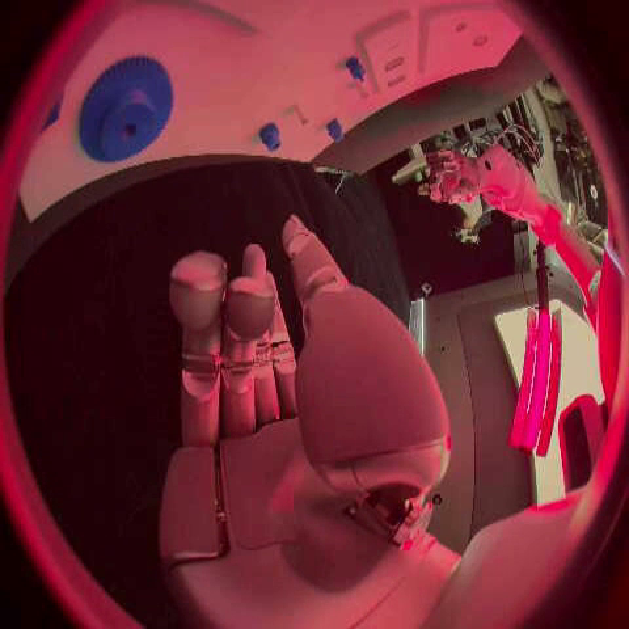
The depth of pixel x=433, y=239 is 2.14 meters.
The depth of pixel x=412, y=220 is 2.16 meters.
The depth of pixel x=423, y=343 is 2.02 meters.
The depth of pixel x=330, y=248 is 0.92 meters.
The depth of pixel x=287, y=121 is 0.16 meters.
The depth of pixel x=210, y=139 is 0.12 meters.
